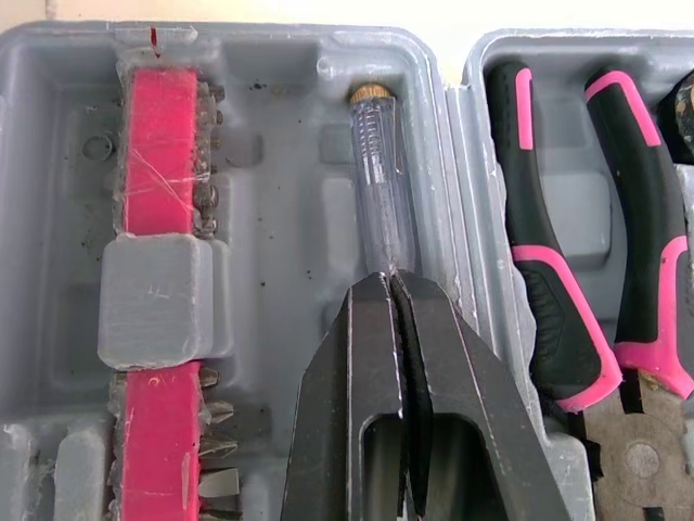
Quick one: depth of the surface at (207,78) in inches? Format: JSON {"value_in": 4.6}
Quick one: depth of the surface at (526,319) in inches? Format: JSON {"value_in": 4.2}
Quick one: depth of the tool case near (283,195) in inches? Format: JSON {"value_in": 4.6}
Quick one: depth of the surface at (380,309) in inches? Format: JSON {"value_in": 3.0}
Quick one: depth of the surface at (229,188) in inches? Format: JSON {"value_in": 4.5}
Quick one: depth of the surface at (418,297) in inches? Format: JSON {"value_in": 3.3}
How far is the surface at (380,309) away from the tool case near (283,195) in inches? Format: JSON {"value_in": 2.2}
